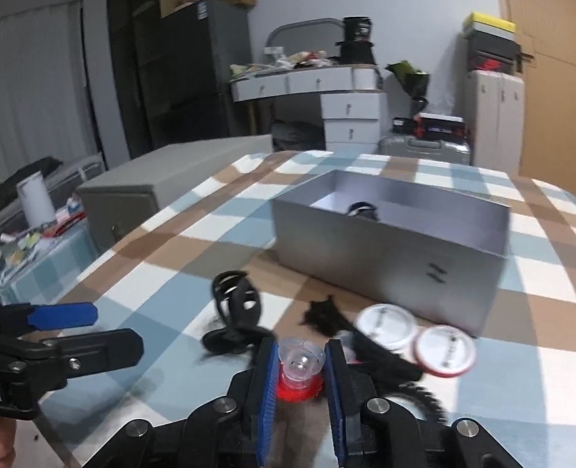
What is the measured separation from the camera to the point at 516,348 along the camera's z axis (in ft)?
0.475

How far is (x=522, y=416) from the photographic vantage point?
0.102 metres

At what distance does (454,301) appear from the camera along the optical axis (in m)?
0.165

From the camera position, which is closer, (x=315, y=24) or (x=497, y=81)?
(x=497, y=81)

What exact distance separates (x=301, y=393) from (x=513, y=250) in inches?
10.73

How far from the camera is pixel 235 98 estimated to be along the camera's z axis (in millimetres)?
1870

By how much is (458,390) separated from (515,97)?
164.8cm

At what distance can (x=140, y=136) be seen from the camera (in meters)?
2.432

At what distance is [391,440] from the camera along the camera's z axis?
0.180 feet

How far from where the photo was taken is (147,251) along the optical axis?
329 mm

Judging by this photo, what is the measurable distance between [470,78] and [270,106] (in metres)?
1.475

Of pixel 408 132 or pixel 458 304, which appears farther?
pixel 408 132

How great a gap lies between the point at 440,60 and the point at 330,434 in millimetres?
2177

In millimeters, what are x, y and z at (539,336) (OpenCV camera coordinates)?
(183, 68, 146)

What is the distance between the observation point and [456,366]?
0.143 m

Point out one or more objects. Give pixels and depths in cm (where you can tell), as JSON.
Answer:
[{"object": "black beaded strand", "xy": [431, 401]}, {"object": "grey box", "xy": [391, 260], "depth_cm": 18.8}, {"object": "long black clip", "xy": [367, 346], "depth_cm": 16.2}, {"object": "checked tablecloth", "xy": [558, 370]}]

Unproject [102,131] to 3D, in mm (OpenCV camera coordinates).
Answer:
(-1968, -1148, 2565)

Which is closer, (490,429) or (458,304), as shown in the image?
(490,429)
